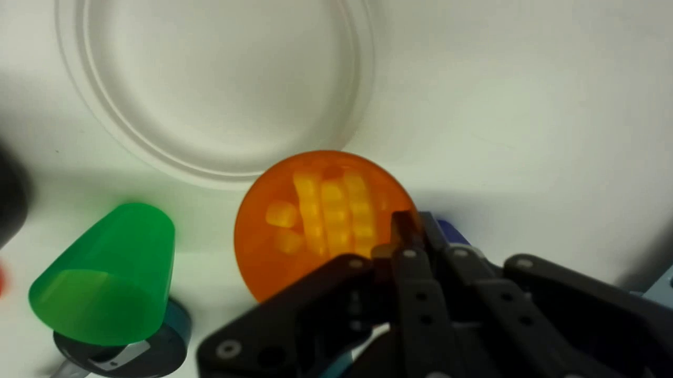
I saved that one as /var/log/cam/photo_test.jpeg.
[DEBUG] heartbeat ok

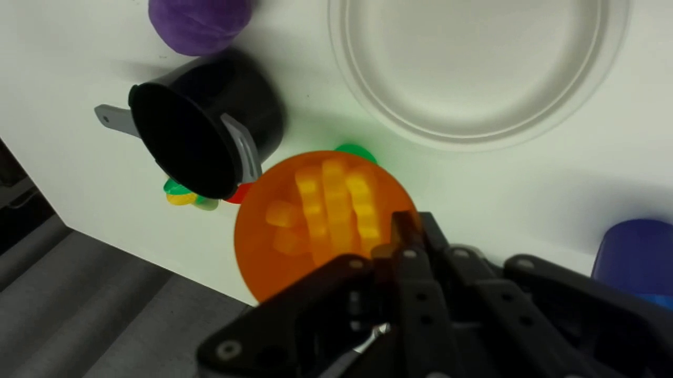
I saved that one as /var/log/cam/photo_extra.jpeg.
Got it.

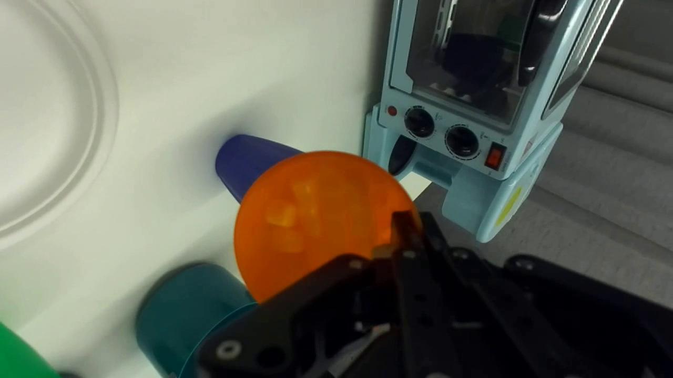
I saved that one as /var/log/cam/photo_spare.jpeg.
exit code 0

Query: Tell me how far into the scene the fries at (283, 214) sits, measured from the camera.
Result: 17.4 centimetres
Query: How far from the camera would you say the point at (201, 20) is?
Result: 28.2 centimetres
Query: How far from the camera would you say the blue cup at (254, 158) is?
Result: 32.8 centimetres
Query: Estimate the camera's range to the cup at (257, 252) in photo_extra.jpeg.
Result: 17.6 centimetres
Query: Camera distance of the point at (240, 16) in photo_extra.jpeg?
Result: 28.9 centimetres
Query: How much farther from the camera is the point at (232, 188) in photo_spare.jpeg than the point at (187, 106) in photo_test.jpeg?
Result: 9.1 centimetres
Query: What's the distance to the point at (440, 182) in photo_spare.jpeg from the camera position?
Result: 61.6 centimetres
